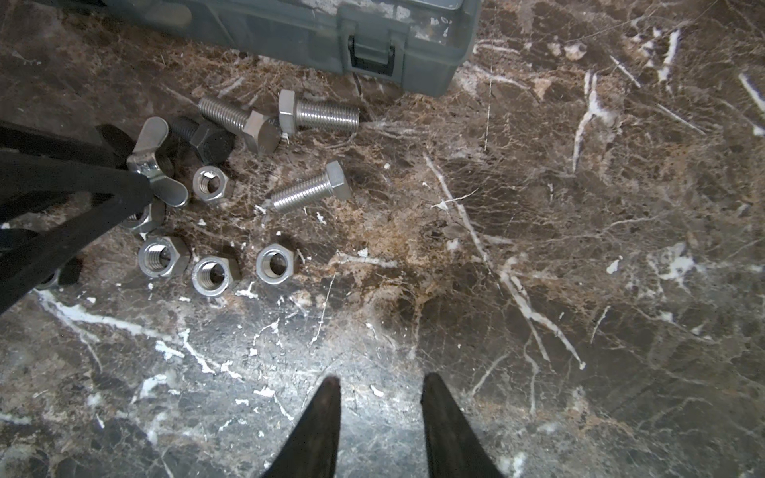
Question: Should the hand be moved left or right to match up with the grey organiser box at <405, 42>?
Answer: Right.

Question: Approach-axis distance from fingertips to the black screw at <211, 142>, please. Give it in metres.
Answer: Approximately 0.112 metres.

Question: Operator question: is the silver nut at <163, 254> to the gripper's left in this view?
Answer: Yes.

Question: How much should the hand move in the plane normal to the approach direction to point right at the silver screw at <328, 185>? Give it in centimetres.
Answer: 3.4 centimetres left, 4.0 centimetres up.

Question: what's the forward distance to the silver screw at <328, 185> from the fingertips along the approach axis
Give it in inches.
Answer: Approximately 4.0 inches.

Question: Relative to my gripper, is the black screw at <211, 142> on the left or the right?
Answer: Left.

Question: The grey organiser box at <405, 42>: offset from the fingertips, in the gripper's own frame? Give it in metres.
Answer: 0.011 metres right, 0.111 metres up, 0.110 metres forward.

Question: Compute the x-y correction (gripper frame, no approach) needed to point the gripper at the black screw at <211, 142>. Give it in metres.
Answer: 0.108 metres left, 0.062 metres up.

